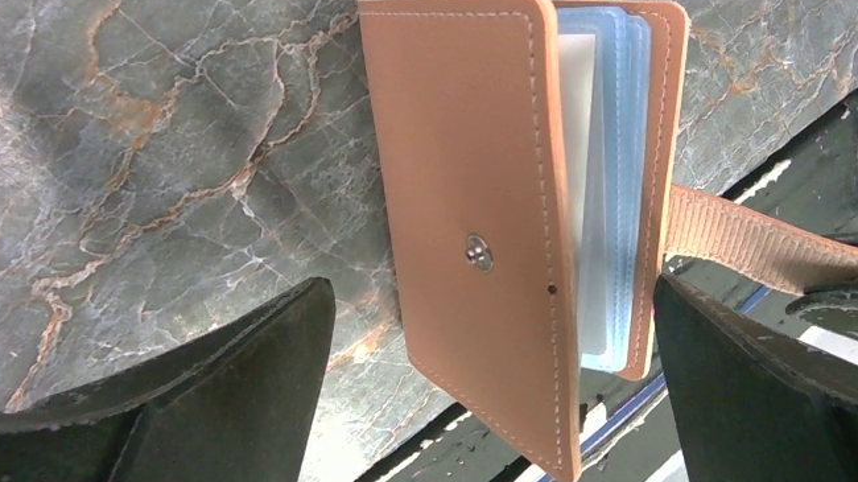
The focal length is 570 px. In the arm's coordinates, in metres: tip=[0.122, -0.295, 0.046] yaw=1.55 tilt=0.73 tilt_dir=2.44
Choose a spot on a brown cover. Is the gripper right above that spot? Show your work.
Brown cover: at (465, 192)
Where the gripper would land: (491, 291)
Error right in the image: about -0.011 m
Error up in the image: about 0.031 m
Image right, in the arm's axes = (cos(yaw), sin(yaw)) = (cos(1.55), sin(1.55)) = (0.021, 1.000)
Image up, in the arm's axes = (-sin(yaw), cos(yaw)) = (-1.000, 0.021)
Move = error right * image right + error up * image up = -0.011 * (0.021, 1.000) + 0.031 * (-1.000, 0.021) = (-0.031, -0.010) m
New position = tip + move = (0.122, -0.295) + (-0.031, -0.010) = (0.091, -0.305) m
Length of the move = sqrt((-0.031)^2 + (-0.010)^2) = 0.033 m
Lined up (within 0.02 m)? 0.033 >= 0.02, so no
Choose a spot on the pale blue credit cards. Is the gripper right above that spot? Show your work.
Pale blue credit cards: at (606, 165)
Where the gripper would land: (491, 291)
Error right in the image: about 0.019 m
Error up in the image: about 0.036 m
Image right, in the arm's axes = (cos(yaw), sin(yaw)) = (cos(1.55), sin(1.55)) = (0.021, 1.000)
Image up, in the arm's axes = (-sin(yaw), cos(yaw)) = (-1.000, 0.021)
Move = error right * image right + error up * image up = 0.019 * (0.021, 1.000) + 0.036 * (-1.000, 0.021) = (-0.036, 0.020) m
New position = tip + move = (0.122, -0.295) + (-0.036, 0.020) = (0.086, -0.275) m
Length of the move = sqrt((-0.036)^2 + 0.020^2) = 0.041 m
Lined up (within 0.02 m)? 0.041 >= 0.02, so no
